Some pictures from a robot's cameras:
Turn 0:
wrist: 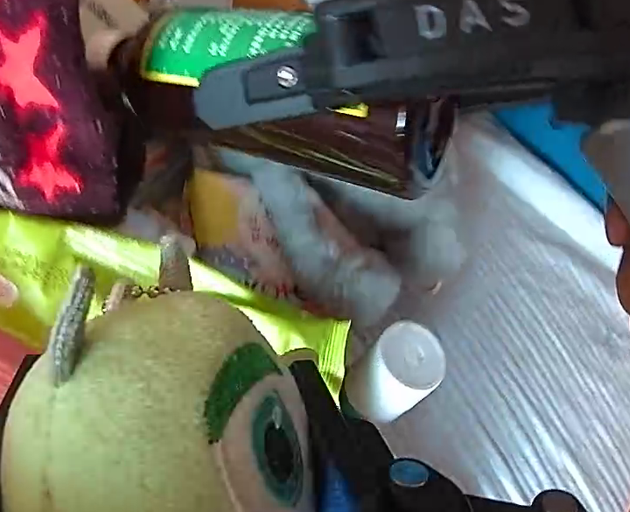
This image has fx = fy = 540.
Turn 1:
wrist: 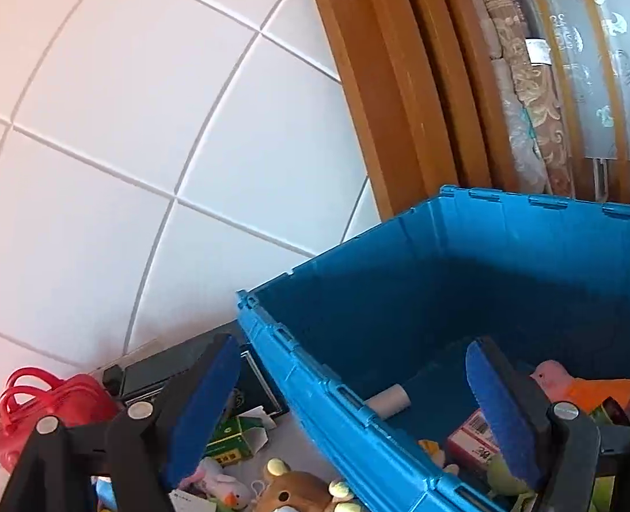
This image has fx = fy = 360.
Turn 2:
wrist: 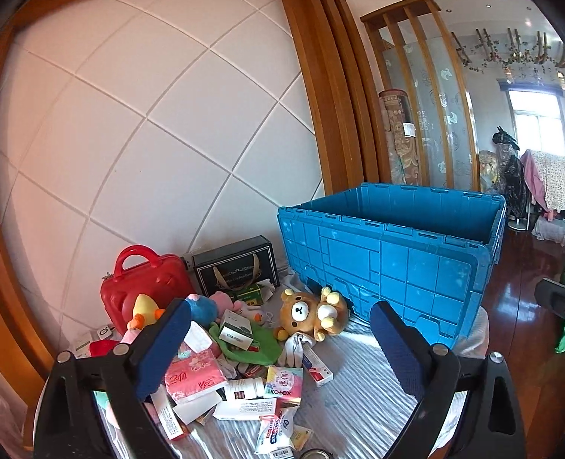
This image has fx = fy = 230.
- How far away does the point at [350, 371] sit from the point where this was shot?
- The camera is 0.421 m from the point at [350, 371].
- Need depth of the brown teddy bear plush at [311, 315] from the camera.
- Approximately 0.528 m.
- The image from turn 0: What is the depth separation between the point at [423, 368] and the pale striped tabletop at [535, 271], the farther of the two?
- I'd say 0.156 m.
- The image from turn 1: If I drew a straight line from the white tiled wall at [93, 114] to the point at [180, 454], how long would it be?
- The distance is about 0.732 m.
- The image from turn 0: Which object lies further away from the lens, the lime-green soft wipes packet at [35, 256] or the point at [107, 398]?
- Looks like the lime-green soft wipes packet at [35, 256].
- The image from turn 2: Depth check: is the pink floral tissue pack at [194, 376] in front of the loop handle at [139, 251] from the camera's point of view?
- yes
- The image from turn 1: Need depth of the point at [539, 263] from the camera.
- Depth: 0.445 m.
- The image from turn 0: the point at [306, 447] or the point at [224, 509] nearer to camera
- The closer one is the point at [224, 509].
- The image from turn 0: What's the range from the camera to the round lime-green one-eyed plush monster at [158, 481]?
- It's 0.065 m away.
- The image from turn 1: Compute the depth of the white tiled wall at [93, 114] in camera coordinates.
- It's roughly 0.573 m from the lens.
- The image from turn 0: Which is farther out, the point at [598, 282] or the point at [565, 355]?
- I'd go with the point at [598, 282].
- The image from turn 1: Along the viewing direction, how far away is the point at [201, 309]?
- The camera is 0.756 m from the point at [201, 309].
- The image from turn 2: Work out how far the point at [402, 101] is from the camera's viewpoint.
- Around 1.195 m.
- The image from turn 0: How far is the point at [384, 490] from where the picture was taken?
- 0.081 m, roughly.
